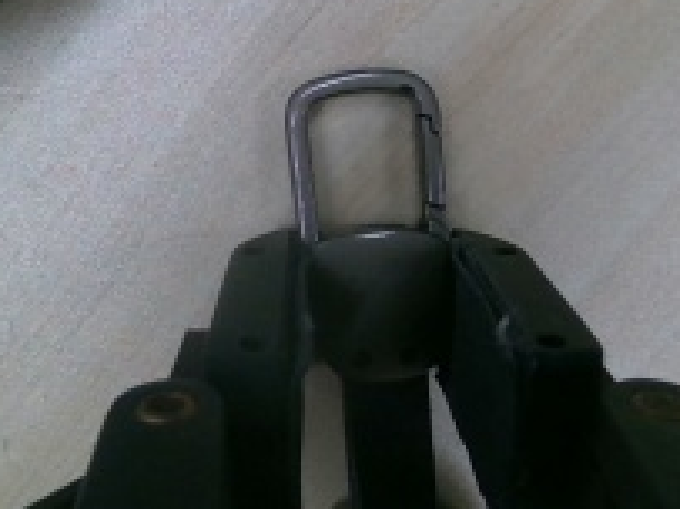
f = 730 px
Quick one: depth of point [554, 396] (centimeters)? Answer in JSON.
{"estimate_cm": 7.1}
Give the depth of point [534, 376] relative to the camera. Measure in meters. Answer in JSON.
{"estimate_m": 0.070}
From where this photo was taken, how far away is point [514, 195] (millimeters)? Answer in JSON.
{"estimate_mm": 109}
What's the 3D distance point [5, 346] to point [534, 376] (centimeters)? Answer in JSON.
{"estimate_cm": 8.0}
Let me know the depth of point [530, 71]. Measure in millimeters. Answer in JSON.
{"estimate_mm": 105}
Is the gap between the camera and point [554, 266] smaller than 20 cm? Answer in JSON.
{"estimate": true}
